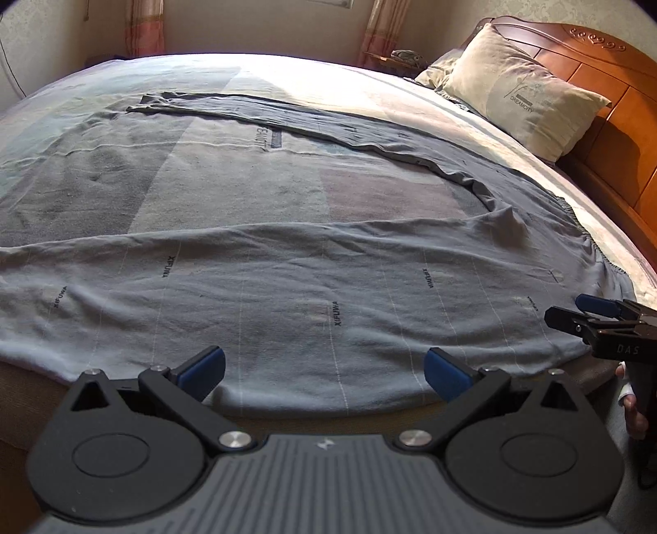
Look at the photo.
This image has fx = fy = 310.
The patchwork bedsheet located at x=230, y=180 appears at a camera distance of 0.277m.
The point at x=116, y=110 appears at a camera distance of 0.396m.
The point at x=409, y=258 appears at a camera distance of 0.240m.
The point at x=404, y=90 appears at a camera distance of 0.979m.
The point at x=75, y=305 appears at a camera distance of 0.151m.
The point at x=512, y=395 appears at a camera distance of 0.079m.
